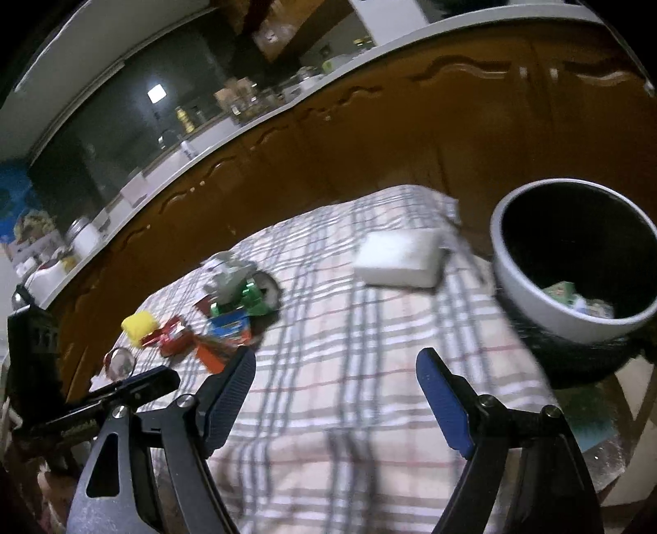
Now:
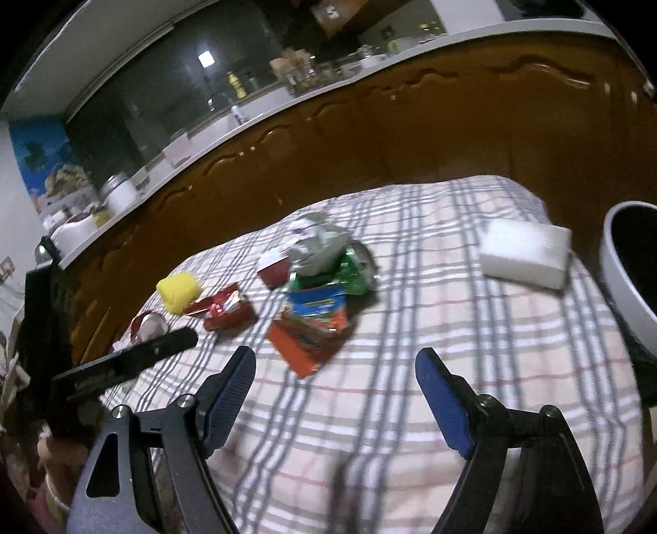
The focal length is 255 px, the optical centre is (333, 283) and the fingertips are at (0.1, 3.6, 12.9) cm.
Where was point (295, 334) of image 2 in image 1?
[217, 352]
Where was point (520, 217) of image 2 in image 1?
[407, 224]
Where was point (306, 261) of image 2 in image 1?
[218, 293]
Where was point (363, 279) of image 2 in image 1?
[264, 302]
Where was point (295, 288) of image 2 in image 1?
[216, 315]
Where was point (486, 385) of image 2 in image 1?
[349, 380]
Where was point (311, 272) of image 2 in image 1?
[225, 301]
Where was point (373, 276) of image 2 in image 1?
[277, 298]
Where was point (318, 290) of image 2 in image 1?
[230, 314]
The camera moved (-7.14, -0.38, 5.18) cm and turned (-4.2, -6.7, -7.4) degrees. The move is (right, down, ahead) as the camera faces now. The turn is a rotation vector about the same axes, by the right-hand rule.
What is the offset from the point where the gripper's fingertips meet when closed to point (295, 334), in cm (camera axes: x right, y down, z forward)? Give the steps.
Match in image 1: (217, 352)
Lens distortion: too large to triangulate
Depth by eye ≈ 20.4 cm
Right of the camera = (x − centre x) × depth ÷ focal length = (295 − 333) × 20.4 ÷ 255 = -3.0 cm
Down from the camera = (y − centre y) × depth ÷ focal length = (334 − 283) × 20.4 ÷ 255 = 4.1 cm
Offset = (right, down, depth) − fingertips = (-3.0, 4.1, 20.4) − (0.1, 3.6, 12.9) = (-3.1, 0.5, 7.5) cm
Between the fingers? no
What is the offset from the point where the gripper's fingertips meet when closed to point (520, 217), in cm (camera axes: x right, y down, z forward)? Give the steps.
Match in image 1: (407, 224)
Lens distortion: too large to triangulate
Depth by eye ≈ 20.9 cm
Right of the camera ≈ 19.8 cm
Down from the camera ≈ -7.0 cm
Offset = (right, down, depth) − fingertips = (19.8, -7.0, 20.9) − (0.1, 3.6, 12.9) = (19.7, -10.6, 8.0) cm
Between the fingers? no
